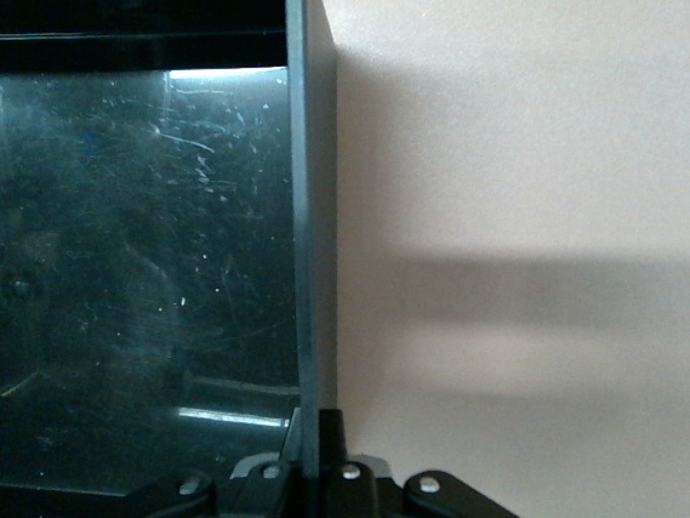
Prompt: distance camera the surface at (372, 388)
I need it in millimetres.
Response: 229 mm, roughly.

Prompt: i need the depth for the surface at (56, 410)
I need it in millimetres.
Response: I'd estimate 243 mm.

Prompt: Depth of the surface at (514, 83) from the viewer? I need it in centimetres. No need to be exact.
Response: I'd say 20 cm.

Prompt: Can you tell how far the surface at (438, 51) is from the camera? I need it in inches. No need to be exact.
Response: I'd estimate 8 in.

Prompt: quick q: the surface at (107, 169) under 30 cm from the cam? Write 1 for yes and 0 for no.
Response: 1

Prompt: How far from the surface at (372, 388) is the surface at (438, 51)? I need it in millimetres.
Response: ~157 mm

